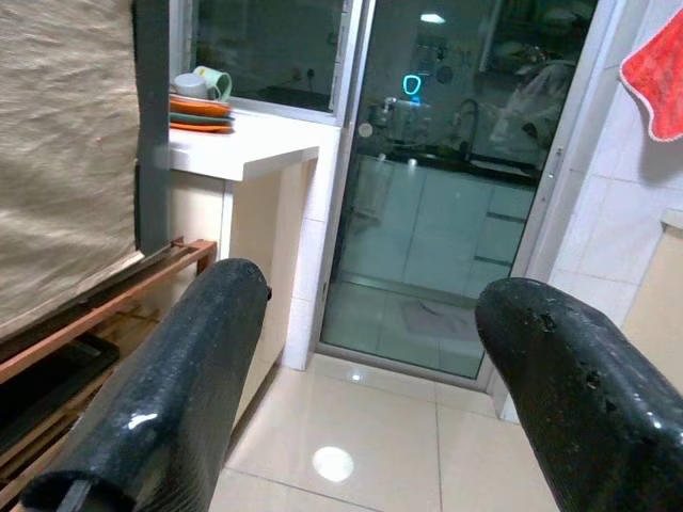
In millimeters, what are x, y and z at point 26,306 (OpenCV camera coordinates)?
(-309, 54, 433)

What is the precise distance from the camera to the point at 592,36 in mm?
1046

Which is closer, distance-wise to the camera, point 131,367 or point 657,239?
point 131,367

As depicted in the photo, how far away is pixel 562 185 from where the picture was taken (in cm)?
111.2

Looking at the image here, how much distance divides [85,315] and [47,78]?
260 mm

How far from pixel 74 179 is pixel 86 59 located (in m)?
0.124

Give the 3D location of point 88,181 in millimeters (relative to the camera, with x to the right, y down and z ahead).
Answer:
(-274, -78, 479)

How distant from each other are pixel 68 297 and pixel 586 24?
1.243m

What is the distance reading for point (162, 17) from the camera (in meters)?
0.553

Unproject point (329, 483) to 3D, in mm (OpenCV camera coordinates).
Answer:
(-19, 540, 1013)

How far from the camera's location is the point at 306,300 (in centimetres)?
127.9

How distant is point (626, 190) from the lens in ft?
3.408

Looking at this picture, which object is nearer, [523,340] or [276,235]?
[523,340]

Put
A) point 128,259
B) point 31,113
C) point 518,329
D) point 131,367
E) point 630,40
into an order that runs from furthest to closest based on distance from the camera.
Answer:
point 630,40
point 128,259
point 31,113
point 518,329
point 131,367

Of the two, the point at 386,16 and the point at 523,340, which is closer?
the point at 523,340

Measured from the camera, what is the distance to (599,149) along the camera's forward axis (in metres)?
1.032

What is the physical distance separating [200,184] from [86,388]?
36.5 cm

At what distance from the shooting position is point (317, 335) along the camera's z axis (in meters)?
1.402

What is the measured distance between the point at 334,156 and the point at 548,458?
1.125m

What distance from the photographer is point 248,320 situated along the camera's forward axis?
0.089 metres

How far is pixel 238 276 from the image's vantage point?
0.089 metres

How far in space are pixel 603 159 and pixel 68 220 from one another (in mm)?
1102

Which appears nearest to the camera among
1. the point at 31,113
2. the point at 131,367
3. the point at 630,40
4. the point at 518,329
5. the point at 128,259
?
the point at 131,367
